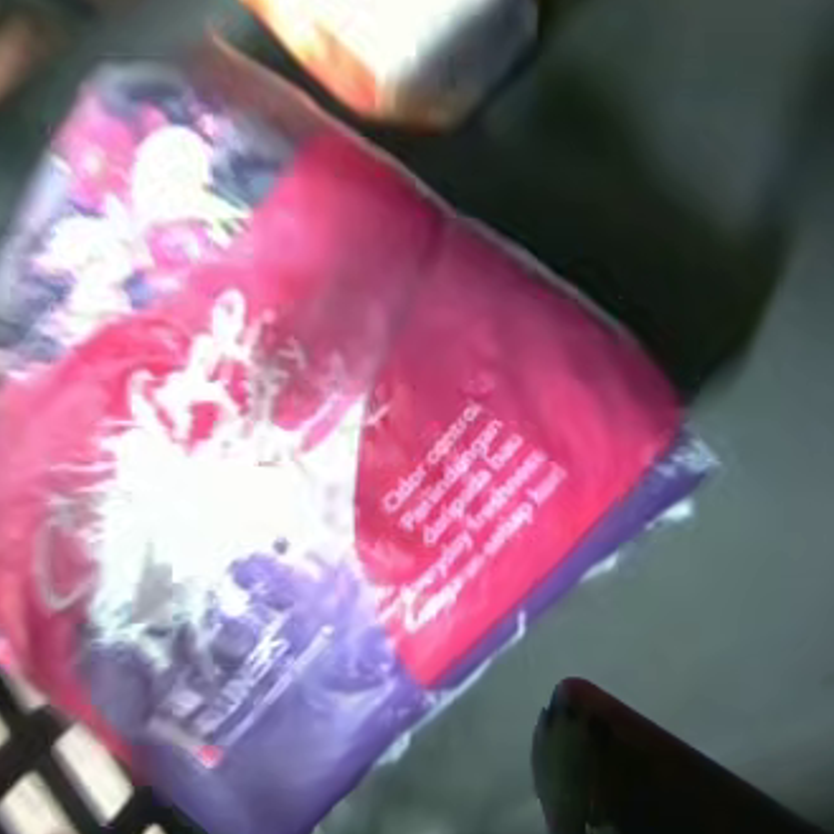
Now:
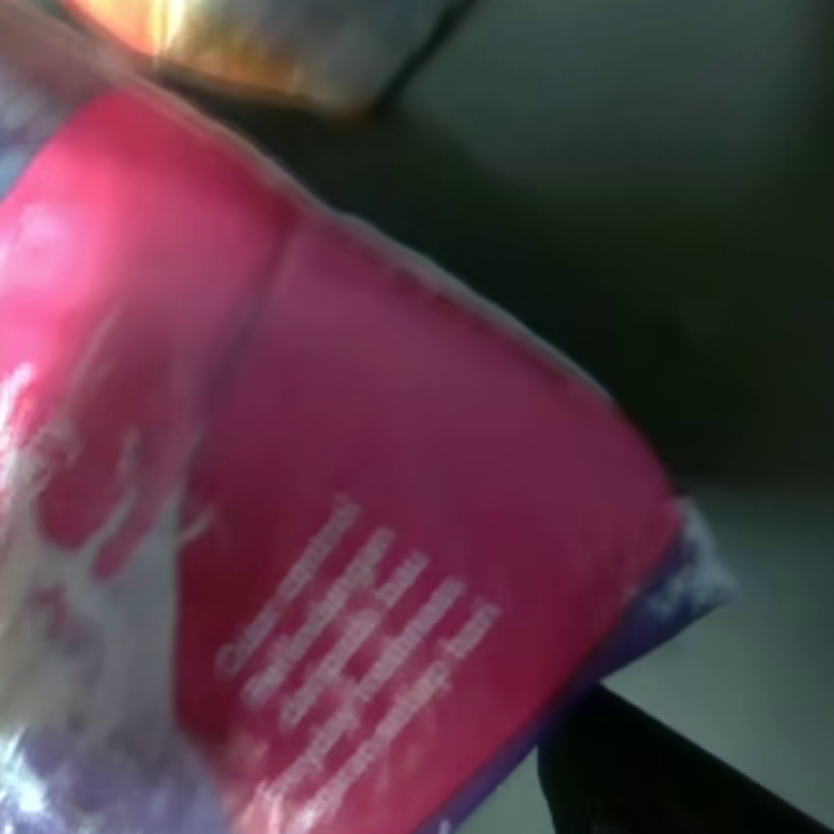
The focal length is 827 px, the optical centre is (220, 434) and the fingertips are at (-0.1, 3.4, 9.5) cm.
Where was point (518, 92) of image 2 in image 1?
[564, 111]
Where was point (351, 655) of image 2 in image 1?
[470, 499]
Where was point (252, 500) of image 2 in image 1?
[413, 400]
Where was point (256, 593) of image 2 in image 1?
[412, 458]
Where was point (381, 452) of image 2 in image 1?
[498, 371]
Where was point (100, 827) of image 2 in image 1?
[287, 620]
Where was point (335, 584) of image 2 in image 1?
[463, 454]
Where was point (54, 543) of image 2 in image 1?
[278, 427]
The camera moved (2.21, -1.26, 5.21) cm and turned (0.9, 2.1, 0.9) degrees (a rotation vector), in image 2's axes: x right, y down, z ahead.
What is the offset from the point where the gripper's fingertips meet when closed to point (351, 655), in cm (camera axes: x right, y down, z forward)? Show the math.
Match in image 1: (470, 499)
Lens distortion: small
Without the rotation = (470, 499) rotated by (-0.9, -2.1, -0.9) degrees = (439, 508)
Shift in y = 508 - 655 = -147 px
Pixels from centre = 508 - 434 = 74 px
Depth = (focal length * move down - pixels from centre * move ahead) / shift = (827 * (-1.26) - 74 * 5.21) / (-147) = (-1042.02 - 385.54) / (-147) = -1427.56 / (-147) = 9.7 cm
Right of the camera = (x - centre x) * depth / focal length = (351 - 220) * 9.7 / 827 = 1.5 cm
Down from the camera = (y - centre y) * depth / focal length = (655 - 434) * 9.7 / 827 = 2.6 cm
Offset = (right, down, depth) - fingertips = (1.5, 2.6, 9.7) - (-0.1, 3.4, 9.5) = (1.6, -0.8, 0.2) cm
Would closing now pinch that exact spot? maybe
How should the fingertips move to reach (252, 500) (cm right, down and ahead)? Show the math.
Match in image 1: (413, 400)
Lens distortion: small
Without the rotation = (413, 400) rotated by (-0.9, -2.1, -0.9) degrees = (381, 410)
Shift in x = 381 - 252 = 129 px
Pixels from centre = 381 - 220 = 161 px
Depth = (focal length * move right - pixels from centre * move ahead) / shift = (827 * 2.21 - 161 * 5.21) / 129 = (1827.67 - 838.81) / 129 = 988.86 / 129 = 7.7 cm
Right of the camera = (x - centre x) * depth / focal length = (252 - 220) * 7.7 / 827 = 0.3 cm
Down from the camera = (y - centre y) * depth / focal length = (500 - 434) * 7.7 / 827 = 0.6 cm
Offset = (right, down, depth) - fingertips = (0.3, 0.6, 7.7) - (-0.1, 3.4, 9.5) = (0.4, -2.8, -1.8) cm
Would closing now pinch that exact spot? no
